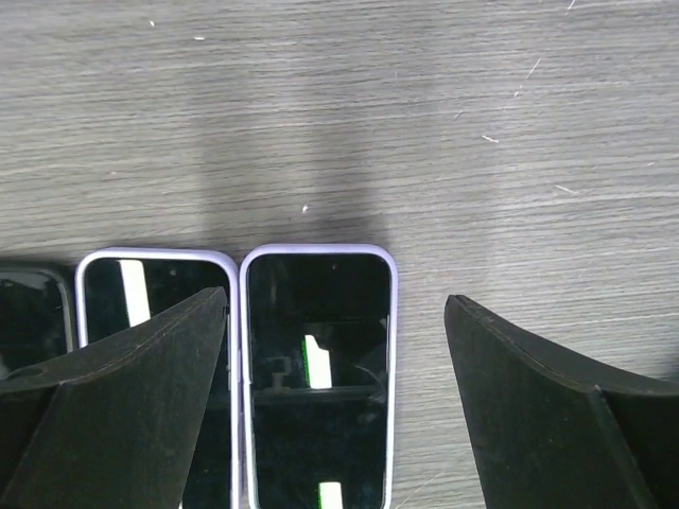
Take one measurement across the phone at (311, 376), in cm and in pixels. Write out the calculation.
True size: about 7.4 cm
Edge pixels: (243, 376), (394, 376)
Size in pixels = 394 - 243 = 151 px
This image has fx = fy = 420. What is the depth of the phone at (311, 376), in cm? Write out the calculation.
Depth = focal length * true size / size in pixels = 420 * 7.4 / 151 = 20.6 cm
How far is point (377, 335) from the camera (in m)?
0.204
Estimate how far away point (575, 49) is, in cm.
19.3
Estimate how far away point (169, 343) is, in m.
0.103
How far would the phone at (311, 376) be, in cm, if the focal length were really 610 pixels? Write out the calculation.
Depth = focal length * true size / size in pixels = 610 * 7.4 / 151 = 29.9 cm
